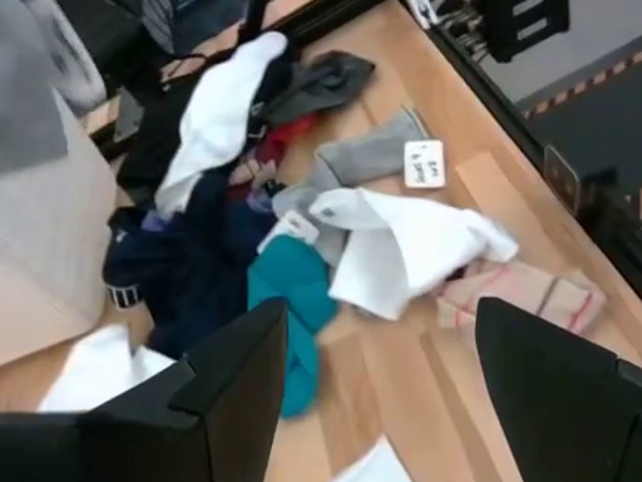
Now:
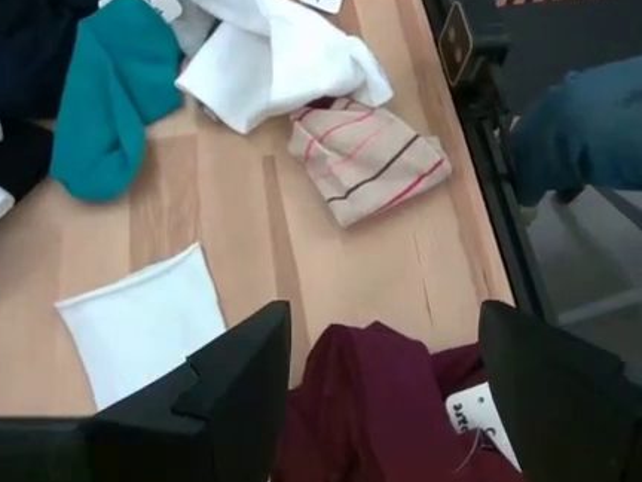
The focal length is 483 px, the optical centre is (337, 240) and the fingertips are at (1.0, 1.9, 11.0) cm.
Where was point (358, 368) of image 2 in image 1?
out of view
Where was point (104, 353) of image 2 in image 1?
out of view
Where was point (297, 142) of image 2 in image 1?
[445, 315]
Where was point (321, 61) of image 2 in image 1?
[443, 240]
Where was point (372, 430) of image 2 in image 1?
out of view
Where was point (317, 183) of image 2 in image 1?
[474, 349]
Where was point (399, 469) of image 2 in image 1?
out of view
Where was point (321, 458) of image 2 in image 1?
out of view
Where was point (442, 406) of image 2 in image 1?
out of view
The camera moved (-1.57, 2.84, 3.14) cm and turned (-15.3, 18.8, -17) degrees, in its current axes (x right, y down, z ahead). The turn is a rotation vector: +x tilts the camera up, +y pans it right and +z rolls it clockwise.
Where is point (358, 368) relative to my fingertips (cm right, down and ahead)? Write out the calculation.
In image 1: out of view, so can't triangulate
Estimated depth ≈ 23.7 cm
Right of the camera = (x - centre x) · depth / focal length = (358 - 337) · 23.7 / 483 = 1.0 cm
Down from the camera = (y - centre y) · depth / focal length = (368 - 240) · 23.7 / 483 = 6.3 cm
Offset = (right, down, depth) - fingertips = (1.0, 6.3, 23.7) - (1.0, 1.9, 11.0) = (0.0, 4.4, 12.7) cm
Would the fingertips close on that exact spot? no
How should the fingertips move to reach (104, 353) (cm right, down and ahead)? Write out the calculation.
In image 1: out of view, so can't triangulate
Estimated depth ≈ 27.1 cm
Right of the camera = (x - centre x) · depth / focal length = (104 - 337) · 27.1 / 483 = -13.1 cm
Down from the camera = (y - centre y) · depth / focal length = (353 - 240) · 27.1 / 483 = 6.3 cm
Offset = (right, down, depth) - fingertips = (-13.1, 6.3, 27.1) - (1.0, 1.9, 11.0) = (-14.1, 4.4, 16.1) cm
Would the fingertips close on that exact spot? no
